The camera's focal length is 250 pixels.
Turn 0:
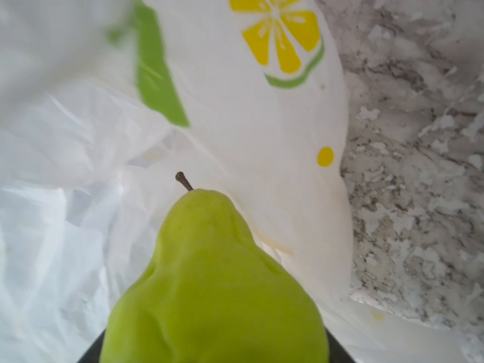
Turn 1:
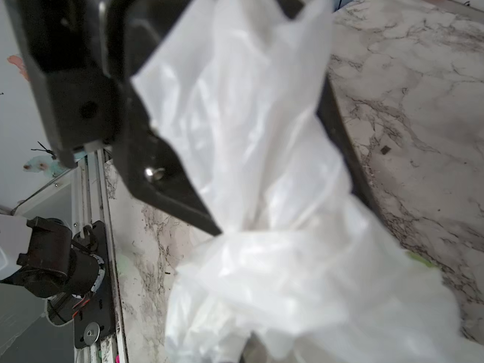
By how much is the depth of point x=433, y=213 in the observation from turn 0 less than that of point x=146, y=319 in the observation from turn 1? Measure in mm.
168 mm

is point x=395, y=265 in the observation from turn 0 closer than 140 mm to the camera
no

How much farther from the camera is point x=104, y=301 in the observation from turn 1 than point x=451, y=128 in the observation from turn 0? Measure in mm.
185 mm

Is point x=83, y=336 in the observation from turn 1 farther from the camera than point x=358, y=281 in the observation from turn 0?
yes

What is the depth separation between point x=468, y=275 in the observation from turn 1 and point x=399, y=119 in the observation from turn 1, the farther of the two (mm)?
roughly 113 mm

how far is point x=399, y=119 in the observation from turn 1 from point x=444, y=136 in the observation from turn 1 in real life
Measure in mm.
roughly 58 mm

